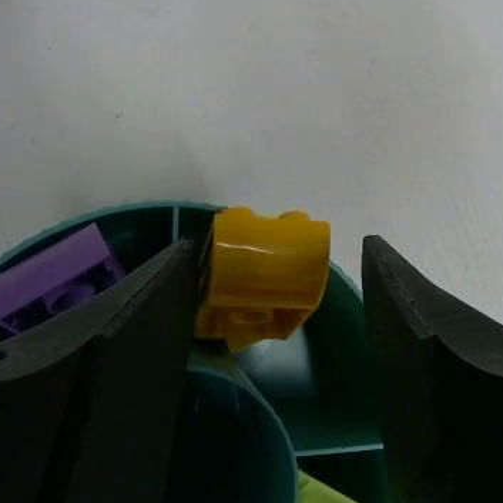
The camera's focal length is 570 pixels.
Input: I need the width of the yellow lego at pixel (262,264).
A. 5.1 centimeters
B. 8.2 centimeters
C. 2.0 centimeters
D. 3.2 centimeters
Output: D
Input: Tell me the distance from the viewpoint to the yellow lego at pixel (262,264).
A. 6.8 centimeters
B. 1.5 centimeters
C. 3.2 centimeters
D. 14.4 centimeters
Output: D
